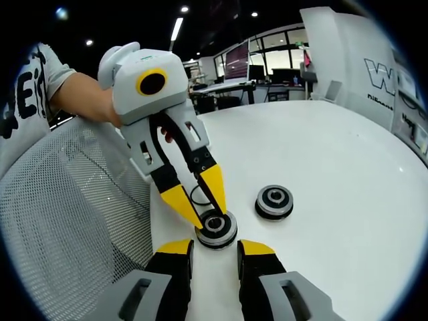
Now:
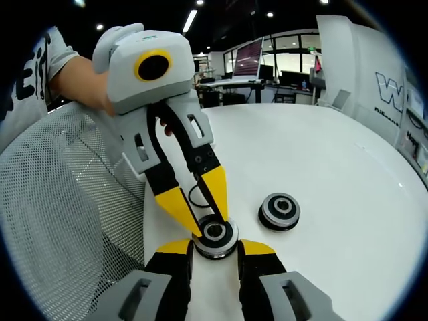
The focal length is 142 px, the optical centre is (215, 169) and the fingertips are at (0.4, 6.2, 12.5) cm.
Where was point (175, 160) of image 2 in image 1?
[176, 162]
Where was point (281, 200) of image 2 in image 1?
[274, 192]
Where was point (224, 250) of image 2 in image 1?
[223, 240]
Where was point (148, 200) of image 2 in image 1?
[153, 199]
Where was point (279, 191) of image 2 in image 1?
[272, 184]
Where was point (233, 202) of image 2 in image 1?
[230, 197]
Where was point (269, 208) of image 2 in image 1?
[264, 199]
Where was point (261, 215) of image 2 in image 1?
[257, 206]
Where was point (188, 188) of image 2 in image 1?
[190, 188]
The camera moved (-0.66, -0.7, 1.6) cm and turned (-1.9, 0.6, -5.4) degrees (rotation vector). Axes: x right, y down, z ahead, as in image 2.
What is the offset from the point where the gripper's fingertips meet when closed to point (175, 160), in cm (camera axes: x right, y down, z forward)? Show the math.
In image 1: (176, 162)
Lens distortion: small
With the camera's turn undone = (176, 162) rotated by (1.9, -0.6, 5.4) degrees = (175, 154)
Parallax in y = 154 - 160 = -6 px, too small to triangulate
Depth ≈ 24.6 cm
Right of the camera ≈ -7.2 cm
Down from the camera ≈ -1.7 cm
Offset = (right, down, depth) - fingertips = (-7.2, -1.7, 24.6) - (0.4, 6.2, 12.5) = (-7.6, -7.9, 12.1) cm
Would the fingertips close on that exact spot? no
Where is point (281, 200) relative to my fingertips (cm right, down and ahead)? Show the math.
In image 1: (274, 192)
Lens distortion: too large to triangulate
Depth ≈ 13.4 cm
Right of the camera ≈ 6.9 cm
Down from the camera ≈ 3.2 cm
Offset = (right, down, depth) - fingertips = (6.9, 3.2, 13.4) - (0.4, 6.2, 12.5) = (6.5, -3.0, 0.9) cm
Would the fingertips close on that exact spot? no
